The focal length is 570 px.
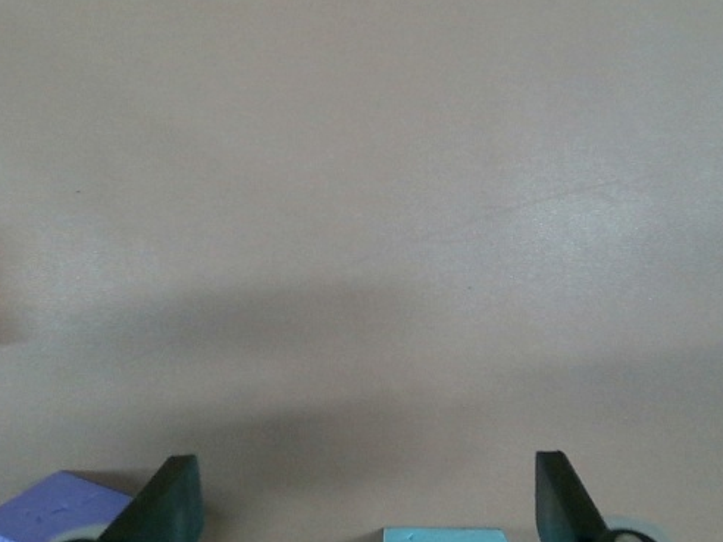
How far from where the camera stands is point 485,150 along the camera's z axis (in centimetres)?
29.6

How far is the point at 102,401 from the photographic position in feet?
1.015

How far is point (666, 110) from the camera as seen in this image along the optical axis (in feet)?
0.948

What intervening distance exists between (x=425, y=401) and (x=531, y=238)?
10.2 centimetres

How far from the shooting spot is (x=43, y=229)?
1.023 feet

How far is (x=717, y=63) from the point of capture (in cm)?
28.7

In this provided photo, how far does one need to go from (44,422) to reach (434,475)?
20.5 cm

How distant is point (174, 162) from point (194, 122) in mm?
24

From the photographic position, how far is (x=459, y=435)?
29.7cm

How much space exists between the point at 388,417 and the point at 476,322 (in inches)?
2.67

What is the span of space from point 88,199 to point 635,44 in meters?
0.303

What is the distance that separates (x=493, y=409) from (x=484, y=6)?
0.703 feet

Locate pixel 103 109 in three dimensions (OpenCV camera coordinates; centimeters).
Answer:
(-13.6, -8.6, 30.9)

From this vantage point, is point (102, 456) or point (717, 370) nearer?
point (717, 370)

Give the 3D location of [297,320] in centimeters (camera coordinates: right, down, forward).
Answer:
(-3.3, 2.6, 30.3)

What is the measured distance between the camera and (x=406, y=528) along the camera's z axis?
29.9cm

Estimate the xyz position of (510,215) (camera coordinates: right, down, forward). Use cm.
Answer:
(7.9, -3.0, 29.5)

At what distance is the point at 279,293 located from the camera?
303 mm

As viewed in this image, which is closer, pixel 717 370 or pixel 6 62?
pixel 717 370

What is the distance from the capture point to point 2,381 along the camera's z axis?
313 mm
